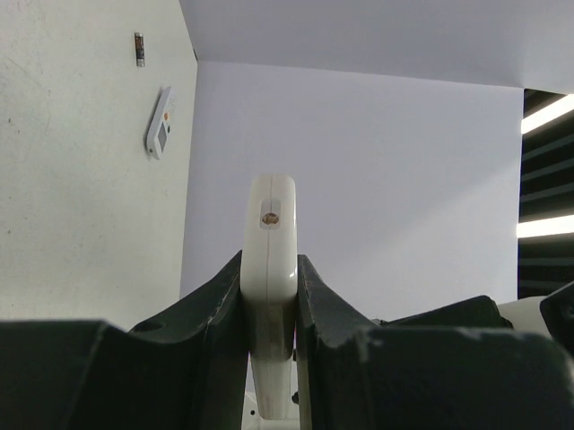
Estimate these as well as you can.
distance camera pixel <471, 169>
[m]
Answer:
About 0.965 m.
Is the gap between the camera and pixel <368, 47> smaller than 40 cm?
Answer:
No.
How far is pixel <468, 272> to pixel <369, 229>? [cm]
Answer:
About 28.9 cm.
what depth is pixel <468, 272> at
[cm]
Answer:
About 92.5 cm.
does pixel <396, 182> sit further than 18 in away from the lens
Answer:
Yes.
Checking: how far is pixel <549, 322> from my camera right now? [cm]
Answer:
About 19.8 cm.
